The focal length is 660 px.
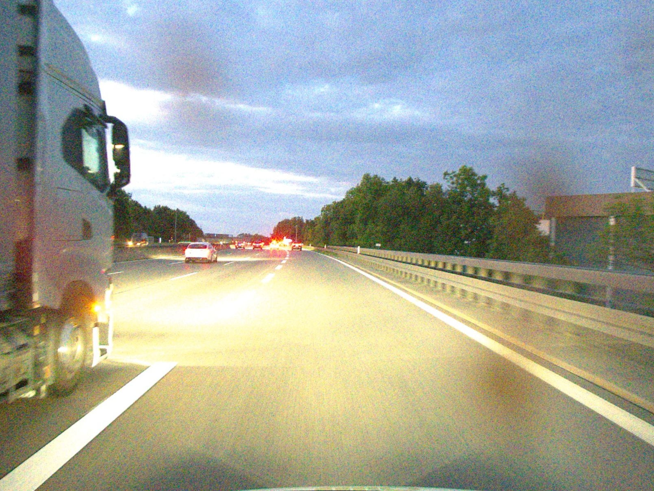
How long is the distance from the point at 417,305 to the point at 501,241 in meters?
48.6

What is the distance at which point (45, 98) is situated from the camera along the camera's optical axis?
5742 mm

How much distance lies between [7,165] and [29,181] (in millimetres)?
370

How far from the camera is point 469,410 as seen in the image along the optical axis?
6.17m

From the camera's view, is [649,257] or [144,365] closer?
[144,365]

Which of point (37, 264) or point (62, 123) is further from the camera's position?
point (62, 123)

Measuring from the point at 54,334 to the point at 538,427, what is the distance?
170 inches

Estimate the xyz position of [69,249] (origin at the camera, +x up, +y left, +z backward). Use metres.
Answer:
(-0.04, 2.48, -6.37)

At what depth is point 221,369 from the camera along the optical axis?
806 cm

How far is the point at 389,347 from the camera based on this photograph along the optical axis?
9.95 meters

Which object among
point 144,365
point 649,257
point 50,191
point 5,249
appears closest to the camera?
point 5,249

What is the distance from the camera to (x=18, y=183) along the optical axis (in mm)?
5177

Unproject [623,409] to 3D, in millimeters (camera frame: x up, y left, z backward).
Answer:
(-1470, -2801, -6209)

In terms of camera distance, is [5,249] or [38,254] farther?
[38,254]

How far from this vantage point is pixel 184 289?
69.9 feet

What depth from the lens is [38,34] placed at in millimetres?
5736

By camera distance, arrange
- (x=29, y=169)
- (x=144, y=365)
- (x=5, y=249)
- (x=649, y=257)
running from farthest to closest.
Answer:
(x=649, y=257)
(x=144, y=365)
(x=29, y=169)
(x=5, y=249)

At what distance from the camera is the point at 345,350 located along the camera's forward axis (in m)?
9.56

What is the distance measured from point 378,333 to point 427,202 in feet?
217

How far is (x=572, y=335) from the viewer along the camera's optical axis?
10674 mm

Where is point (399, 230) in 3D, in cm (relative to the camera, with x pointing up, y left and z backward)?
(162, -828, -7510)

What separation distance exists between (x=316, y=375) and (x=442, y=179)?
68.9m

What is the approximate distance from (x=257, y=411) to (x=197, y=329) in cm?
596
